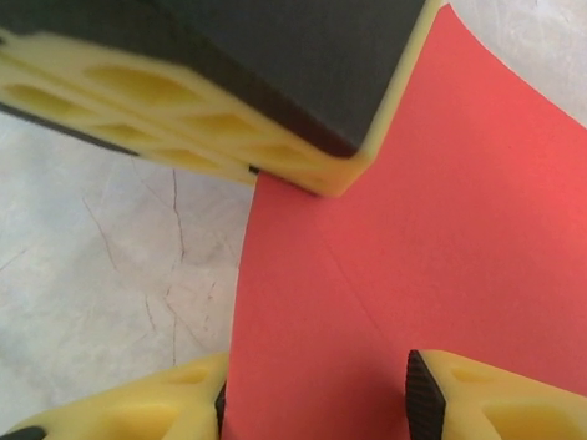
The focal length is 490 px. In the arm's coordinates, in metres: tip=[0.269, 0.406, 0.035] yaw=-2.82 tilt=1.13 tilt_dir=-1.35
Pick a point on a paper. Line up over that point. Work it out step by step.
Paper: pixel (496, 239)
Spot straight below the gripper: (326, 383)
Gap right in the picture ≈ 0.051 m
Gap up in the picture ≈ 0.045 m
Picture right, in the arm's axes = (cos(yaw), sin(yaw)) = (cos(-2.82), sin(-2.82)) = (-0.949, -0.316)
Picture up, in the arm's axes = (-sin(yaw), cos(yaw)) = (0.316, -0.949)
Move = gap right × picture right + gap up × picture up = 0.051 × (-0.949, -0.316) + 0.045 × (0.316, -0.949) = (-0.034, -0.059) m
Goal = tip + move = (0.269, 0.406) + (-0.034, -0.059) = (0.235, 0.347) m
Length of the move = √((-0.034)² + (-0.059)²) = 0.068 m
Lined up before the move (within 0.02 m)? 0.068 ≥ 0.02, so no
